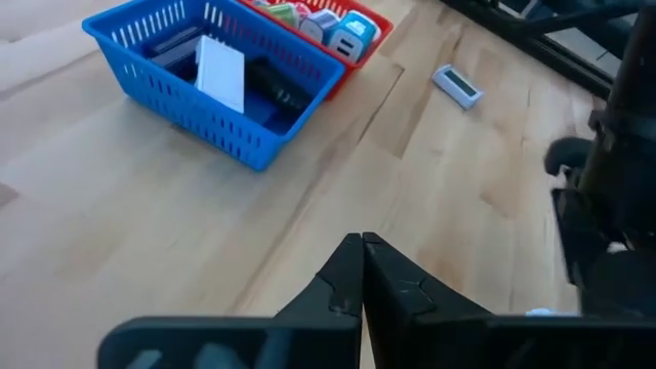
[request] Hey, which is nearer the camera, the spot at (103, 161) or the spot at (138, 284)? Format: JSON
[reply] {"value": "spot at (138, 284)"}
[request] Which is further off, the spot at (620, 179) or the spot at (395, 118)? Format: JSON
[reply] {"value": "spot at (395, 118)"}
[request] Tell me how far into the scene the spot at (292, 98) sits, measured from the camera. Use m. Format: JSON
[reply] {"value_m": 0.289}
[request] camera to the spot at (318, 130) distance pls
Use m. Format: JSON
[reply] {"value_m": 0.306}
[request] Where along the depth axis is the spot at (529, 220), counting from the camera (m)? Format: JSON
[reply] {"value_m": 0.335}
